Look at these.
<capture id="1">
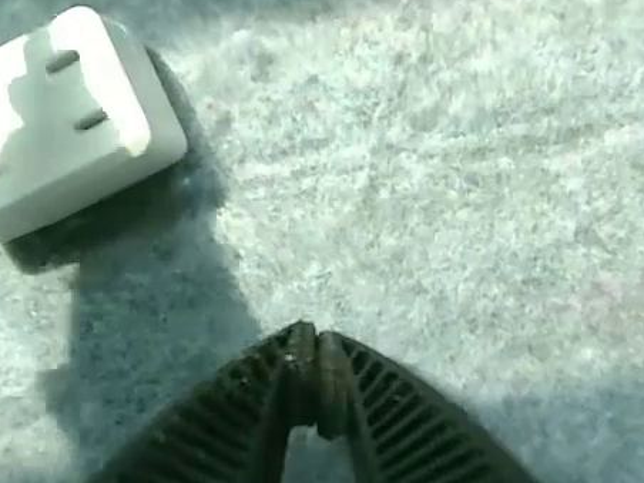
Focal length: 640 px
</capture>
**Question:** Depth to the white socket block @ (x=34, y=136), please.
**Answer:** 124 mm.

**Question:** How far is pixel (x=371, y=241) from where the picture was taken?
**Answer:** 135 mm.

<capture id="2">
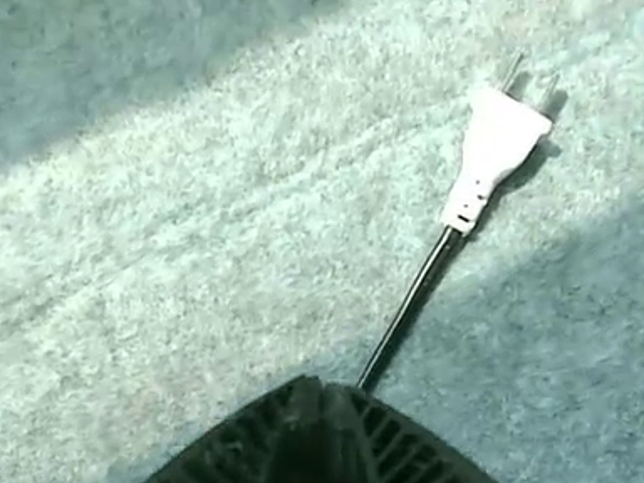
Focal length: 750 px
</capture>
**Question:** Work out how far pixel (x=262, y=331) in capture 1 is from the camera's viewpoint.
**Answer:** 138 mm.

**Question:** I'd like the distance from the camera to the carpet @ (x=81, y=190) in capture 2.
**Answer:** 221 mm.

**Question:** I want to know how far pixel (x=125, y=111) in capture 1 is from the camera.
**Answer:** 123 mm.

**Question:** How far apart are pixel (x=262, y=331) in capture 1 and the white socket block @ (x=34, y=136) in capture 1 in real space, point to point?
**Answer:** 58 mm.

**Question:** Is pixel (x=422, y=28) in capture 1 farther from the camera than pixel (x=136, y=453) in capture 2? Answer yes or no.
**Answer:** No.

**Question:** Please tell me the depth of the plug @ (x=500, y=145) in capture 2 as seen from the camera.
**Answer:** 215 mm.

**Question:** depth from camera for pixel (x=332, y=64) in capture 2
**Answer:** 226 mm.

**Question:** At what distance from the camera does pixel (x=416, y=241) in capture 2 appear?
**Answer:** 219 mm.

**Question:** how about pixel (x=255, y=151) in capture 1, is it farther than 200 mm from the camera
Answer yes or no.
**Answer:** No.

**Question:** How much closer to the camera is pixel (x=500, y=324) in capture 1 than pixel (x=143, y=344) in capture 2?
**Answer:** 82 mm.

